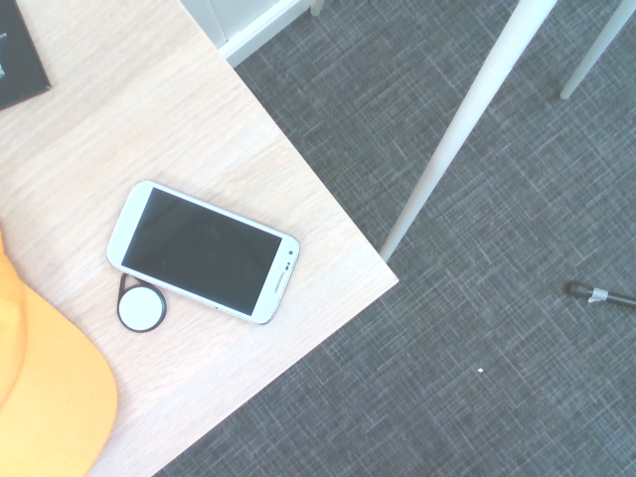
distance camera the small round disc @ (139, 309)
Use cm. 42.7
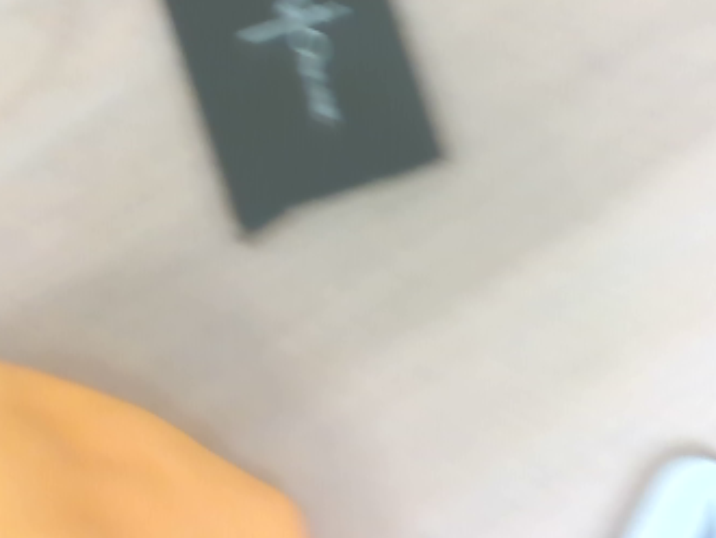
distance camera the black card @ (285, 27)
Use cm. 35.6
